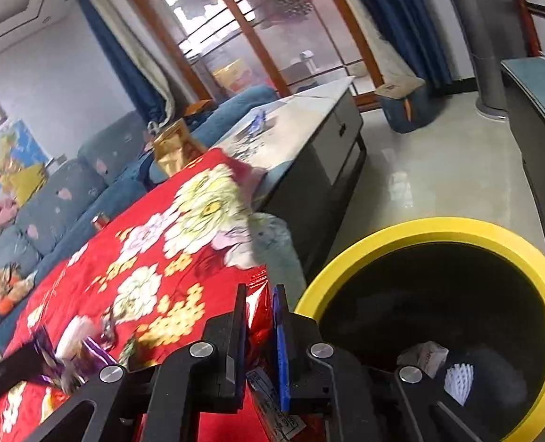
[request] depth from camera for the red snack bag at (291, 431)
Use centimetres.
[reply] The camera is 7.1 centimetres from the red snack bag at (291, 431).
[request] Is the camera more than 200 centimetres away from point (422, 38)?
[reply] no
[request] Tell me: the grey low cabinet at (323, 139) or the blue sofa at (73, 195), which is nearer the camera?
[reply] The closer one is the grey low cabinet.
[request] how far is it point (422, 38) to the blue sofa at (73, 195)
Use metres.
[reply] 3.020 metres
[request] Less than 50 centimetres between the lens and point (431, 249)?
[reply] yes
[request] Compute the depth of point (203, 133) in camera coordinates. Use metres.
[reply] That's 1.716 metres.
